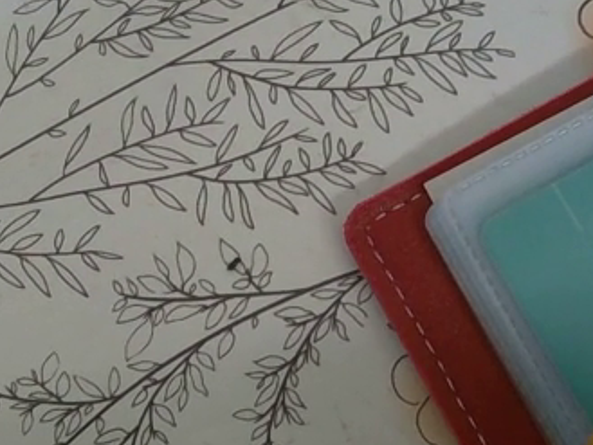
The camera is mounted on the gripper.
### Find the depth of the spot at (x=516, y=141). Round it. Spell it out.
Eleven centimetres.

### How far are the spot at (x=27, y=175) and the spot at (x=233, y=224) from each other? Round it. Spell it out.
Four centimetres.

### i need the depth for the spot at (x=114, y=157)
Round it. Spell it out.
Twelve centimetres.

